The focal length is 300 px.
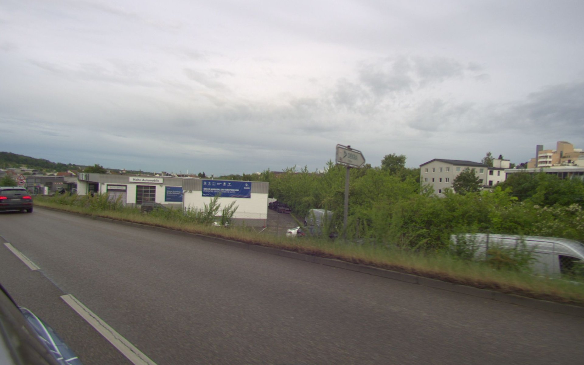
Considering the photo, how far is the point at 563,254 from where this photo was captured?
933 cm

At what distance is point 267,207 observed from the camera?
39.2 m

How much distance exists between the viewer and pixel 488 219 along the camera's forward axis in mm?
15842

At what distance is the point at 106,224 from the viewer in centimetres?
1332

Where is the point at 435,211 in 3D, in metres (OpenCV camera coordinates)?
(9.01, 1.79, 18.45)

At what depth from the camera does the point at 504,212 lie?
15275 mm

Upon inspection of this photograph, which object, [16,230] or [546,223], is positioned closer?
[16,230]

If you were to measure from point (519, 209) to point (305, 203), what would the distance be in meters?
36.2

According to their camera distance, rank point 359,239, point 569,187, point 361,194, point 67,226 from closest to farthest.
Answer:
point 67,226
point 359,239
point 361,194
point 569,187

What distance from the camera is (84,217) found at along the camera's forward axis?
1600cm

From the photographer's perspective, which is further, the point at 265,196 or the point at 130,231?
the point at 265,196

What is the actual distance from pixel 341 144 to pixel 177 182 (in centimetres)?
5029

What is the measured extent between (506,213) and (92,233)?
1871 cm

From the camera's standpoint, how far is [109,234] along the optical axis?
9949 millimetres

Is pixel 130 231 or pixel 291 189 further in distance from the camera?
pixel 291 189

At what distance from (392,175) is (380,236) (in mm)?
10228

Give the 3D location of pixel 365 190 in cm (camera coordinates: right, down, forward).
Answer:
(813, 96, 3150)

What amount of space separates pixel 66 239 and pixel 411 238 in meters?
18.7

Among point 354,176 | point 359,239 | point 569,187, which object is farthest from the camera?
point 569,187

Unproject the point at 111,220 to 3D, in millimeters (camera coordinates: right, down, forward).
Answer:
(-7883, 1677, 13604)

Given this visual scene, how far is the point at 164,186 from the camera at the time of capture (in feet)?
172

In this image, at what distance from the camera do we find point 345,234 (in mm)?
29905

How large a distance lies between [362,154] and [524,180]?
186 ft
